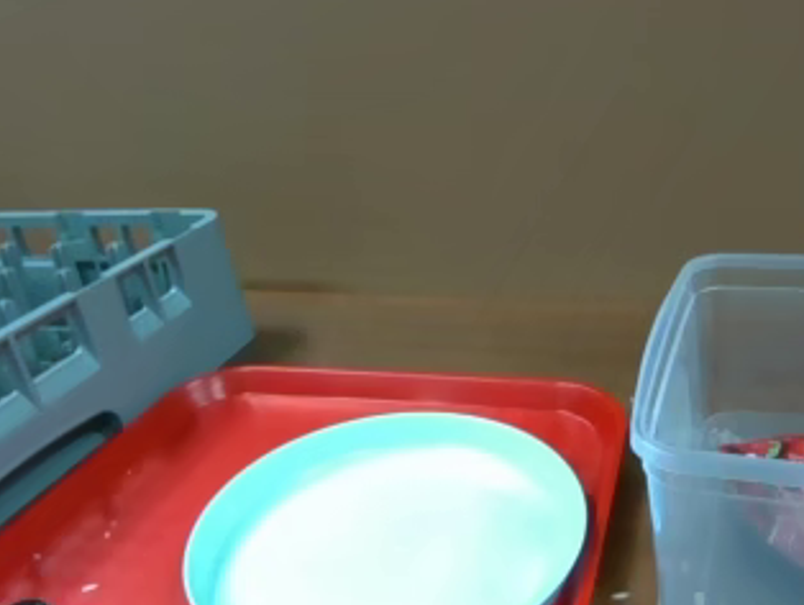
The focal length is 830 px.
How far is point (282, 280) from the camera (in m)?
0.732
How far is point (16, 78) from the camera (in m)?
0.735
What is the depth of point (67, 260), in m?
0.647
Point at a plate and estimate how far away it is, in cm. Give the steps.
Location: (382, 547)
Edge pixels: (191, 601), (583, 503)
Span in pixels = √((583 − 191)² + (601 − 503)²) = 404 px
Physical span ≈ 17.9 cm
Depth = focal length × physical span / span in pixels = 830 × 17.9 / 404 = 36.8 cm
